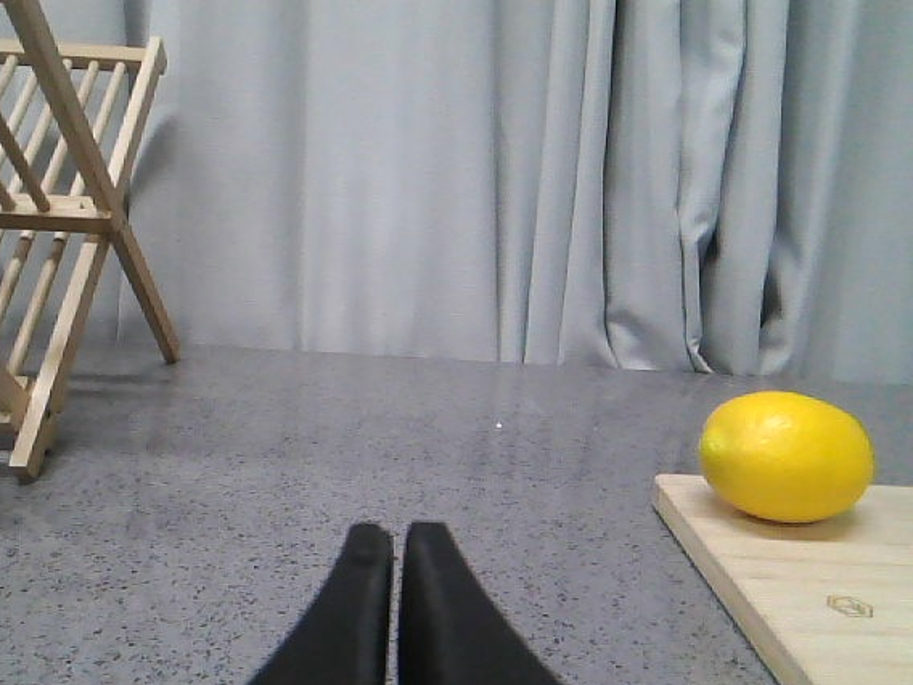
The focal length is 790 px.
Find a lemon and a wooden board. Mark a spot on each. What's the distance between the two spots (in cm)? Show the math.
Lemon: at (781, 454), depth: about 36.6 cm
Wooden board: at (818, 594), depth: about 33.4 cm
Gap across the image: about 5.4 cm
Depth gap = 36.6 - 33.4 = 3.2 cm
Straight-line distance = sqrt(gap across the image^2 + depth gap^2) = sqrt(5.4^2 + 3.2^2) = 6.3 cm
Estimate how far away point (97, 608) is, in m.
0.329
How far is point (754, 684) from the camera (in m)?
0.302
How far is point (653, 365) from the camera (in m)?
0.784
